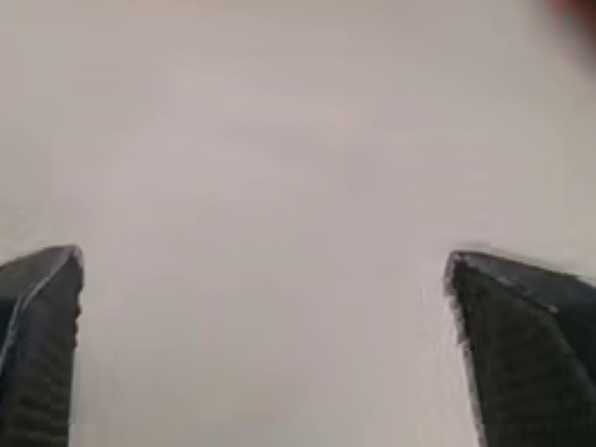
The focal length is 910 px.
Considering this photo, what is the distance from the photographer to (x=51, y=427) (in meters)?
0.078

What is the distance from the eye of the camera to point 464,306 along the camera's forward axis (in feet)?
0.330

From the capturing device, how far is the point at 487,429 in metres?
0.093

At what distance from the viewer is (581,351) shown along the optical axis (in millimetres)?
73
